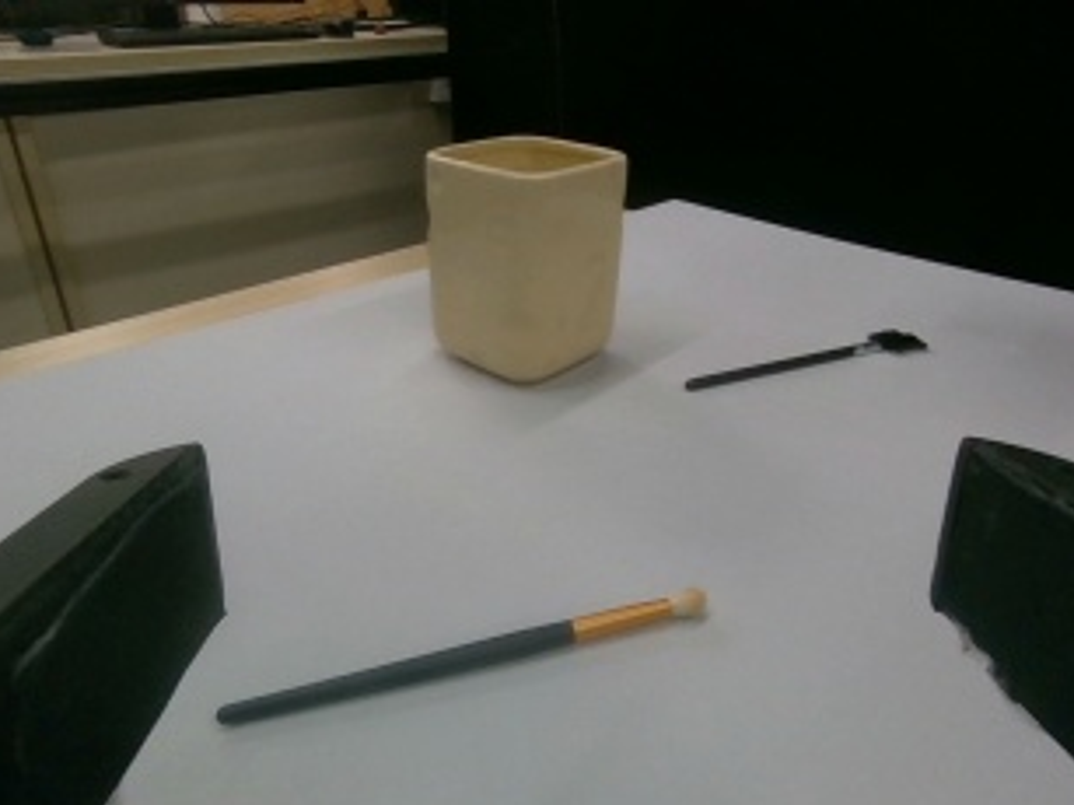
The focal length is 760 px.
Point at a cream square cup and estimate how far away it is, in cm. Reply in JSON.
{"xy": [526, 253], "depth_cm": 35.7}
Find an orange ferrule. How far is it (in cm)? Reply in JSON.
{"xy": [620, 621], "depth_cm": 24.6}
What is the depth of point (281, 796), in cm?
19.9
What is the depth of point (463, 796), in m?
0.199
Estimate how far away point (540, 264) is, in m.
0.361
